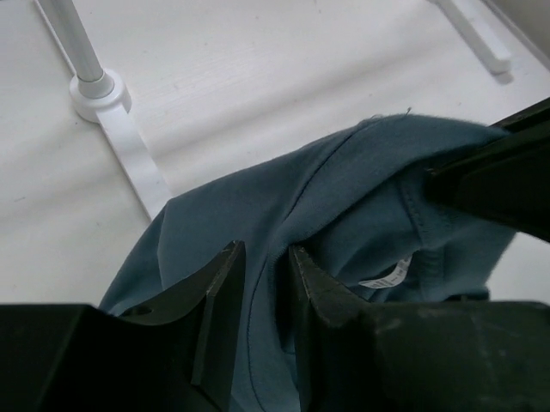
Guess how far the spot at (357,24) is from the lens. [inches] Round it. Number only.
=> 19
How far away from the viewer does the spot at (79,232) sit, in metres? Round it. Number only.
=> 0.33
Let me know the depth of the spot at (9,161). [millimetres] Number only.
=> 345
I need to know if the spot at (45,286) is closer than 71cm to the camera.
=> Yes.
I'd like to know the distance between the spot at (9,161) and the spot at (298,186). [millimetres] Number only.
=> 360
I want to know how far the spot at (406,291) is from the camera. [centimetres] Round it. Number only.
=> 14
